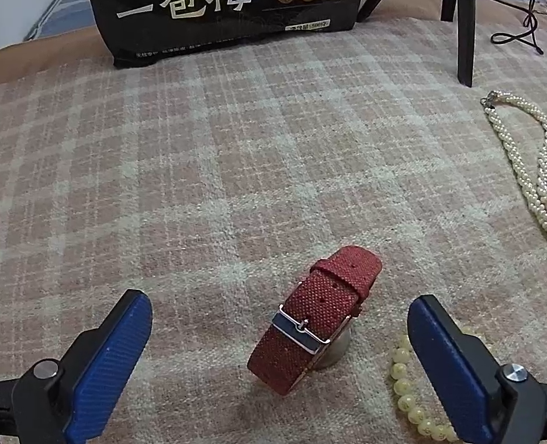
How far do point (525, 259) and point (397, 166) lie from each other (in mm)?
99

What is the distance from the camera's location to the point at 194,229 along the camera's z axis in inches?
7.19

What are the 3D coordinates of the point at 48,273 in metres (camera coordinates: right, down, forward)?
(-0.120, 0.030, 0.165)

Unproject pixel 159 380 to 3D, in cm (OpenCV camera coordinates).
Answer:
(-4.9, 6.9, 14.0)

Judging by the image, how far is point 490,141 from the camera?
0.737ft

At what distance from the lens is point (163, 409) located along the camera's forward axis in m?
0.13

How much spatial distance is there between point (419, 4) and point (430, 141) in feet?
0.85

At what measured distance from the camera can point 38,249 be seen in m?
0.17

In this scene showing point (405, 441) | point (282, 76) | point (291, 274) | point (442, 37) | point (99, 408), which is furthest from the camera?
point (442, 37)

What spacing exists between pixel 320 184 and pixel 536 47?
0.37m

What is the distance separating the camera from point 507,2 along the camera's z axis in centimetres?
40.6

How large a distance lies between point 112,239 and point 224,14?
0.20m

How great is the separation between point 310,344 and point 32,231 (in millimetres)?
172

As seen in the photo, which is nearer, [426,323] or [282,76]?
[426,323]

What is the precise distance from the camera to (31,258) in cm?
17.0

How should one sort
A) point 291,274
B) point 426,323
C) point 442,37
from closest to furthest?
point 426,323
point 291,274
point 442,37

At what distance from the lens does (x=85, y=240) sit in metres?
0.18

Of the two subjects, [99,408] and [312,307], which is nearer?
[99,408]

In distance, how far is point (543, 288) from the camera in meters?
0.16

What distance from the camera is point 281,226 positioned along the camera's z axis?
7.27 inches

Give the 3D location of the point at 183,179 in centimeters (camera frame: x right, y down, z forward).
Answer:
(-5.1, -2.4, 20.1)

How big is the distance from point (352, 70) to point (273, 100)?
0.08 meters
